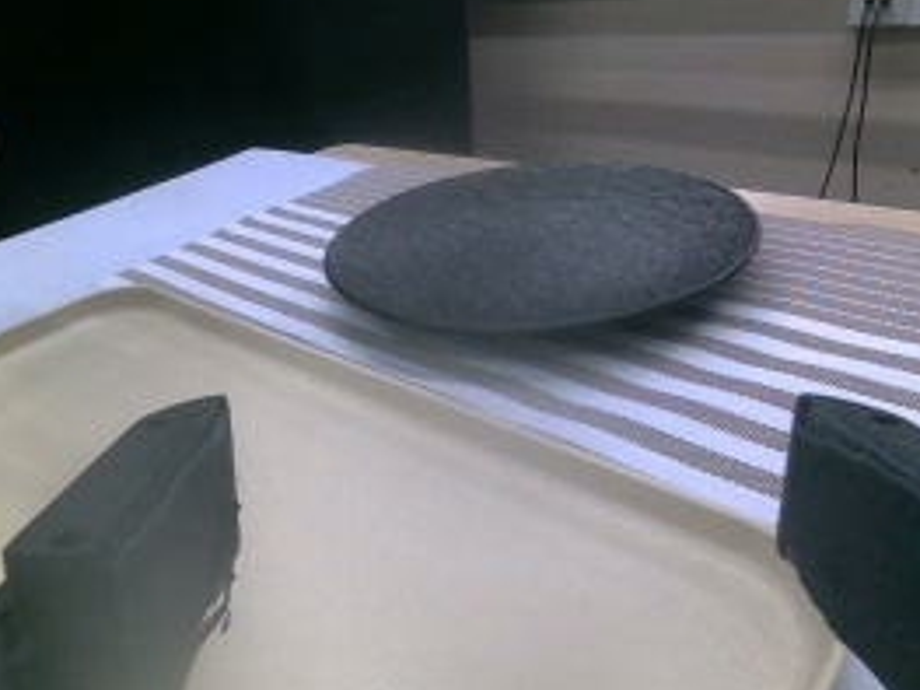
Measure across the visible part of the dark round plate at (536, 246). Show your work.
True span ≈ 20.1 cm
Edge pixels: (330, 248), (757, 248)
Apparent span = 757 - 330 = 427 px
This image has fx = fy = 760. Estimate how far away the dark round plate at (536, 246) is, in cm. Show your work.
Distance = focal length × true span / apparent span = 760 × 20.1 / 427 = 35.8 cm
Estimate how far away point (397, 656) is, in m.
0.193
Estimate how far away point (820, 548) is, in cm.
9.0
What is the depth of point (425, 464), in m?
0.257
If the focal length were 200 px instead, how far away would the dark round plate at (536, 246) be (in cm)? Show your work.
Distance = focal length × true span / apparent span = 200 × 20.1 / 427 = 9.4 cm
